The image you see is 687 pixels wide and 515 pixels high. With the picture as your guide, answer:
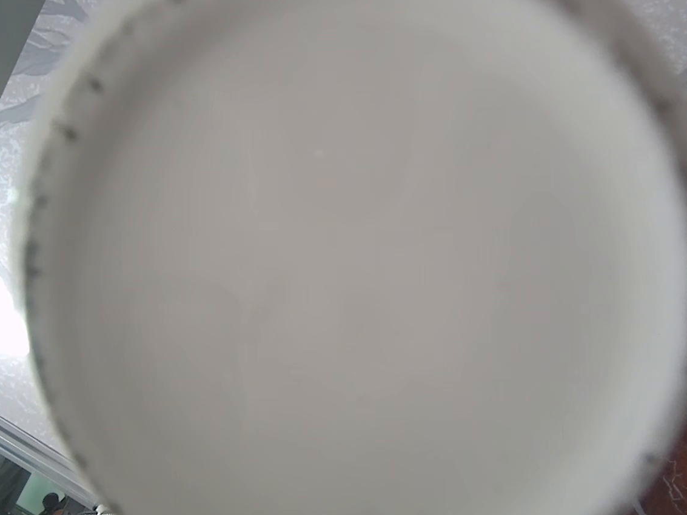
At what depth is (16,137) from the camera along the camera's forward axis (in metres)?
0.653

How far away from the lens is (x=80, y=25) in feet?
2.104

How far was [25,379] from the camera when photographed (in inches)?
27.23

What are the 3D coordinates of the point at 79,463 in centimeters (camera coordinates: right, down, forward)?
(-3.9, 2.9, 5.8)

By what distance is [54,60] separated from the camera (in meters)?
0.645

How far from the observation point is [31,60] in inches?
25.29

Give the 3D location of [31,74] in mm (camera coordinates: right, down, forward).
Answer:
(-499, -273, 644)

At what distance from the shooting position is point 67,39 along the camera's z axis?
0.643 metres

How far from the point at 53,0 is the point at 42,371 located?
0.808 m

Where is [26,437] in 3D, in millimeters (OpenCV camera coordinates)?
(-577, 306, 697)

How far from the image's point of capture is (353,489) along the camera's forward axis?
6.3 cm

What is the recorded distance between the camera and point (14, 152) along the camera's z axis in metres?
0.655

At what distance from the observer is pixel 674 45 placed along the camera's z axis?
0.571m
